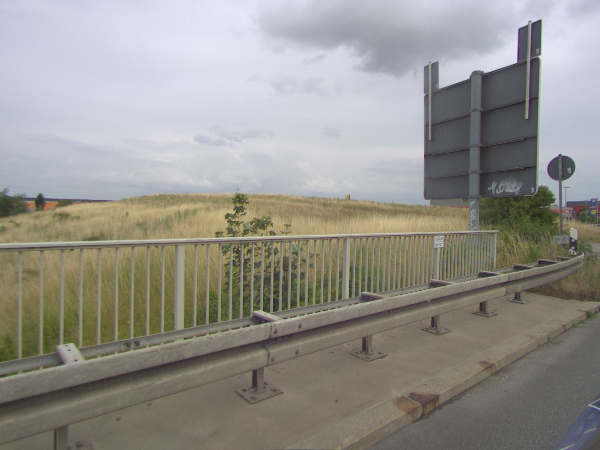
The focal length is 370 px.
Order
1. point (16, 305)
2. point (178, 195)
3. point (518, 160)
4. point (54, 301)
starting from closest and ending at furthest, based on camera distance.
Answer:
point (518, 160), point (54, 301), point (16, 305), point (178, 195)

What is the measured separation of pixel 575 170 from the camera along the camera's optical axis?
8960 mm

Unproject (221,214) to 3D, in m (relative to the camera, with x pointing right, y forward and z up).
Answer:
(-4.94, 23.30, 0.62)

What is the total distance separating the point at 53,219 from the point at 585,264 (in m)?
45.0

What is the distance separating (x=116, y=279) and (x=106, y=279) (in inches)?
24.6

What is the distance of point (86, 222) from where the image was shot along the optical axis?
3472 centimetres

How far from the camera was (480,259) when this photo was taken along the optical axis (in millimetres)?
7373

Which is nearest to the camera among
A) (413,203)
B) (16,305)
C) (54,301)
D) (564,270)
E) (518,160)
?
(564,270)

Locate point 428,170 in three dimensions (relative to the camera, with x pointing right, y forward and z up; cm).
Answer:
(438, 1265, 180)

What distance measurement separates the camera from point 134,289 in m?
13.7

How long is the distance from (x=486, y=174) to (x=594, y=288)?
4834 mm

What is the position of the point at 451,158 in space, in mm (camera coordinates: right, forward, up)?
(4856, 11898, 2049)

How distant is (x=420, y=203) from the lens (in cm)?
4507

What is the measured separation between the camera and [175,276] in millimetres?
13509

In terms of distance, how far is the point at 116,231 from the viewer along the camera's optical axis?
24.2 metres

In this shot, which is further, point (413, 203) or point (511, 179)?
point (413, 203)

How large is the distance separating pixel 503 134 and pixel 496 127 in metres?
0.31

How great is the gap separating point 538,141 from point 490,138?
133 centimetres

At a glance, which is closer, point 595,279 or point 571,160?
point 595,279

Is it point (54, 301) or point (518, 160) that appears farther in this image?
point (54, 301)

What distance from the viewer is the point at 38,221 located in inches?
1739

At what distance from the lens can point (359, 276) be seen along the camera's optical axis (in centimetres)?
736

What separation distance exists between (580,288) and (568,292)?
1.08ft
